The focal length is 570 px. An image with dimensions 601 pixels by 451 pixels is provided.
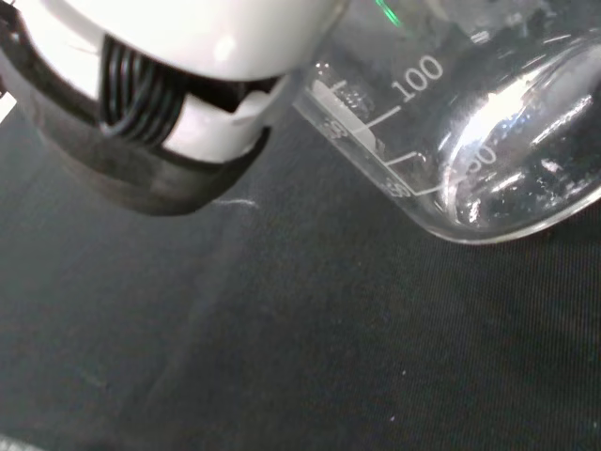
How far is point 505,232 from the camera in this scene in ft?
0.45

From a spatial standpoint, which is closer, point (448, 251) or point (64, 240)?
point (448, 251)

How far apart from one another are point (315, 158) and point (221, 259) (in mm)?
51

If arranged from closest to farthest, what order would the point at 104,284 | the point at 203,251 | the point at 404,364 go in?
the point at 404,364 → the point at 203,251 → the point at 104,284

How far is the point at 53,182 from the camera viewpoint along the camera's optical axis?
38.8 centimetres

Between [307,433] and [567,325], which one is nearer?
[567,325]

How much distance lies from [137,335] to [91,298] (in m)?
0.05

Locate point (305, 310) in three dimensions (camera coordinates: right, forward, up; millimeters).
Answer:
(1, 165, -24)

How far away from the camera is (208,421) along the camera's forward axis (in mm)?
163

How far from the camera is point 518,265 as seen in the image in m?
0.13

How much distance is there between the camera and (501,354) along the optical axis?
121 mm

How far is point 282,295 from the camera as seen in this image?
0.576 feet

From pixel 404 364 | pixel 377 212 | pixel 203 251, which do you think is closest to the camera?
pixel 404 364

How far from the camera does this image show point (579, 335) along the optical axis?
11.4 cm

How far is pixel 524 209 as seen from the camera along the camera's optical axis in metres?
0.14

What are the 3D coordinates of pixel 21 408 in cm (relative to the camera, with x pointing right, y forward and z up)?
(-11.4, 23.4, -7.4)

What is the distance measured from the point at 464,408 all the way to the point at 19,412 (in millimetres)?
189

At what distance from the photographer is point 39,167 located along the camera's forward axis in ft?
1.41

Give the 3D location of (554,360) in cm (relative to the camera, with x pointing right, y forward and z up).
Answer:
(4.9, 11.4, -2.6)

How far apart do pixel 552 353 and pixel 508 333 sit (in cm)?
1.0

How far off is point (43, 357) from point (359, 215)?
0.16 metres

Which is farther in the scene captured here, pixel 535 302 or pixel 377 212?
pixel 377 212

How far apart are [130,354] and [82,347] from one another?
0.04 meters
